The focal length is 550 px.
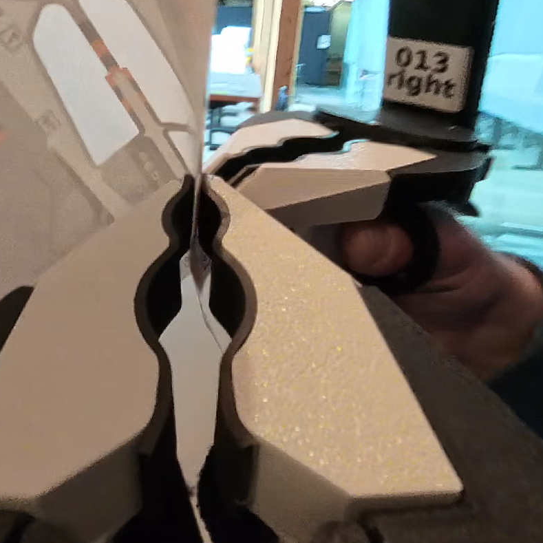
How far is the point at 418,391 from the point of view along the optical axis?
0.264ft

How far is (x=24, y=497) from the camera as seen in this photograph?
61 mm

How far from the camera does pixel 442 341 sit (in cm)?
27.8

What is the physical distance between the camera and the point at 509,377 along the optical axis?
30.4cm

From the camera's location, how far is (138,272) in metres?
0.096

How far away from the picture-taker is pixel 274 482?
7.1 centimetres

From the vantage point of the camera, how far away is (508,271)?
11.09 inches
